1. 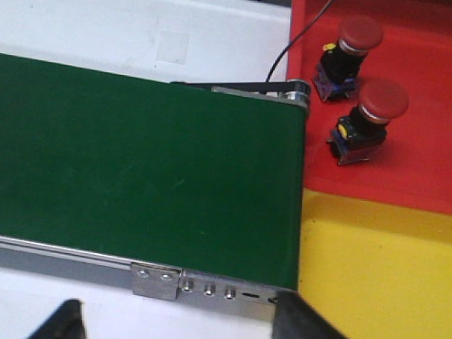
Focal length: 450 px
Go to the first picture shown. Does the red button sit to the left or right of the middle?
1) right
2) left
1
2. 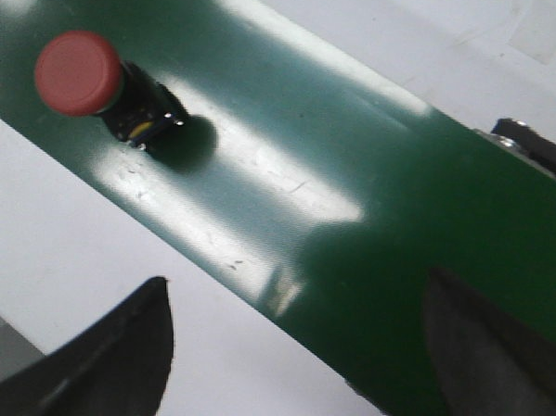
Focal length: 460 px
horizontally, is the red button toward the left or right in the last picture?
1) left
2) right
1
